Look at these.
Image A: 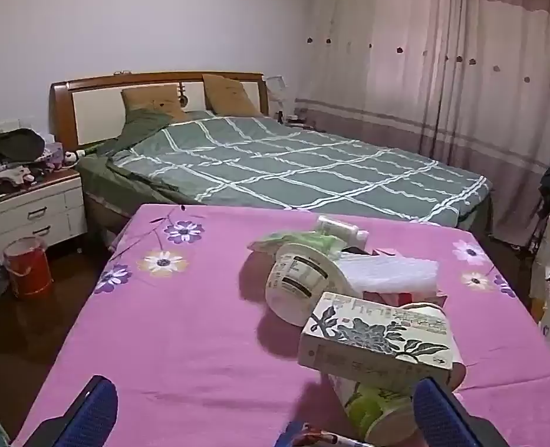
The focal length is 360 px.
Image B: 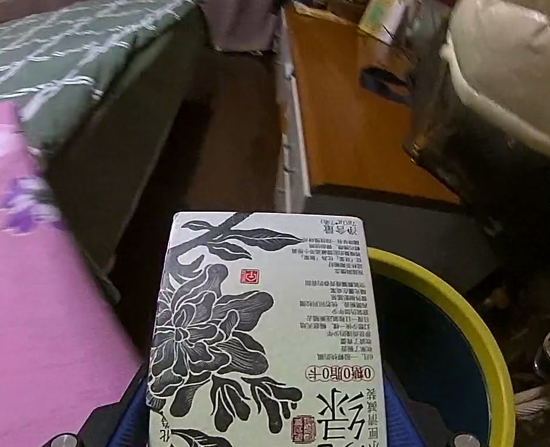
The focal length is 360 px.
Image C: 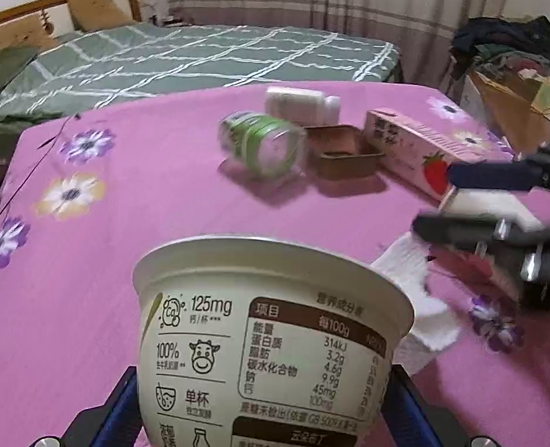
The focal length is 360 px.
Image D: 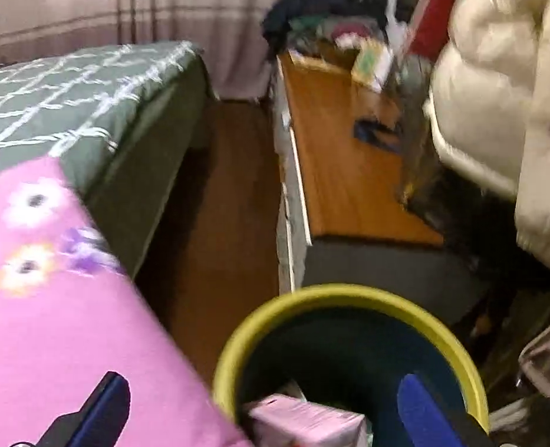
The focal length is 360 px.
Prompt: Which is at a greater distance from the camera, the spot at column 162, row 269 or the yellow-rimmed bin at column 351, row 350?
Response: The spot at column 162, row 269.

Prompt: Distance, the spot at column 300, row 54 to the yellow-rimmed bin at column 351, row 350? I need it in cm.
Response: Around 177 centimeters.

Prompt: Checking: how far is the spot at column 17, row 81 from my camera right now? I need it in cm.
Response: Around 144 centimeters.

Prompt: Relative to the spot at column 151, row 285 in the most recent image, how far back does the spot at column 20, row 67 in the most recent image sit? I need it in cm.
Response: Around 43 centimeters.

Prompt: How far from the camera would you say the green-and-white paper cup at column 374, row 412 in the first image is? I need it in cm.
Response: Around 24 centimeters.

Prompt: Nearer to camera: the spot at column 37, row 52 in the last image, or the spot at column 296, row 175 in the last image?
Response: The spot at column 296, row 175 in the last image.

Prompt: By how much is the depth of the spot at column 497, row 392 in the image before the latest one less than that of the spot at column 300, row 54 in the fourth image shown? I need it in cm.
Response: 163 centimeters.

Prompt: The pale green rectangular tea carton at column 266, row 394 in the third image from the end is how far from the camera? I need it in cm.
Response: Around 9 centimeters.

